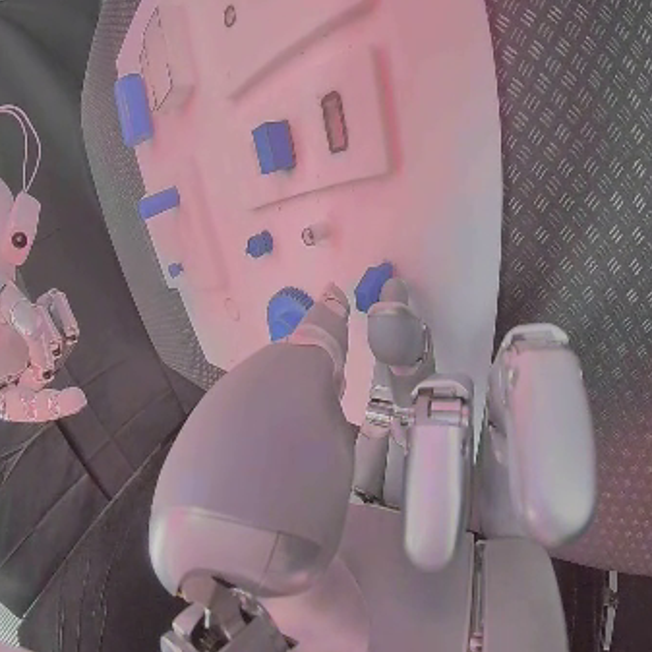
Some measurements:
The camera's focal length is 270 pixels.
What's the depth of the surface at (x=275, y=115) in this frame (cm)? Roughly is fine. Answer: about 14 centimetres
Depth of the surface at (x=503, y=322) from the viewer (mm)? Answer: about 122 millimetres
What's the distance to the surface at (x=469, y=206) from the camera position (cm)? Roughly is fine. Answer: about 11 centimetres
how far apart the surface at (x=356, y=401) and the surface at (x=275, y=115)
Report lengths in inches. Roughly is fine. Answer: about 7 inches
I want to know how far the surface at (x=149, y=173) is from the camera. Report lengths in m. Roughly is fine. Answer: about 0.27 metres
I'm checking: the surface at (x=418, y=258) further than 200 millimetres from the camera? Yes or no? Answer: no
